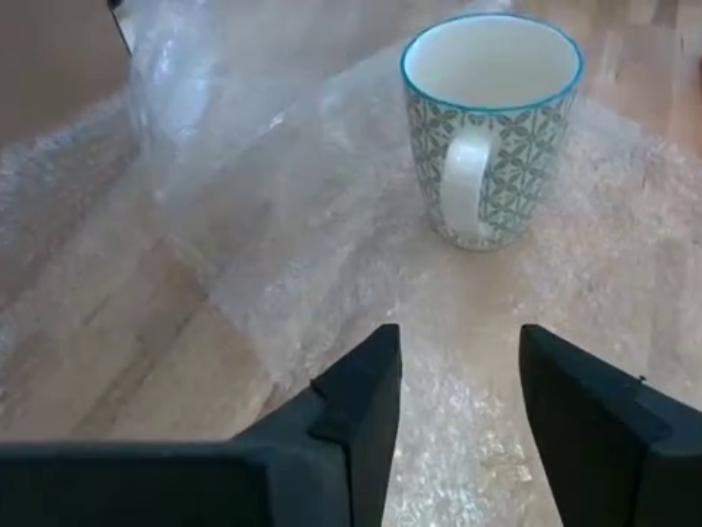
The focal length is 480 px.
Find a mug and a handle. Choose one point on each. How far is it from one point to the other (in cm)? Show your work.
Mug: pixel (493, 65), depth ≈ 25.6 cm
Handle: pixel (470, 147), depth ≈ 22.0 cm
Offset in the image plane ≈ 5.6 cm
Depth offset = 25.6 - 22.0 = 3.6 cm
Distance = sqrt(offset in the image plane^2 + depth offset^2) = sqrt(5.6^2 + 3.6^2) = 6.7 cm
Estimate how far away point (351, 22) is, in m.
0.47
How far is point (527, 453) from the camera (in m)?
0.22
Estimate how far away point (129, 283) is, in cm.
29.3
